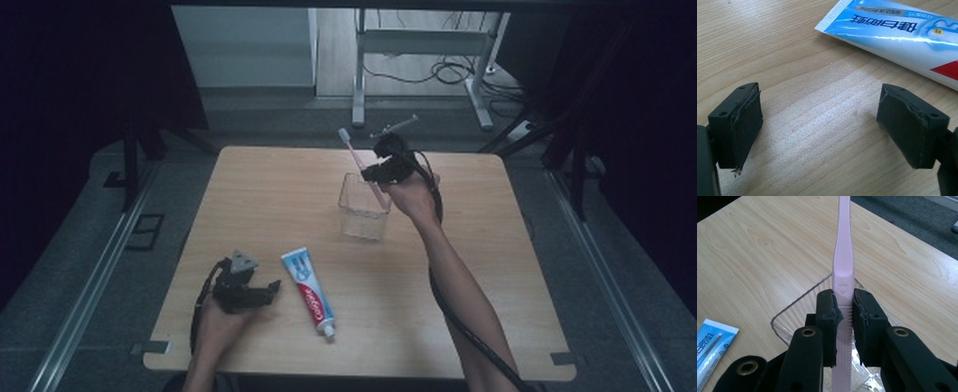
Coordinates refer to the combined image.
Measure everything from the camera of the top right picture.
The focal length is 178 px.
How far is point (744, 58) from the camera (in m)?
0.125
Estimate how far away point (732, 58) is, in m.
0.125
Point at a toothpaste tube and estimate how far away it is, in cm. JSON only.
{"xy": [917, 37], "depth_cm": 10.5}
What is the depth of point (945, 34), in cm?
10.3
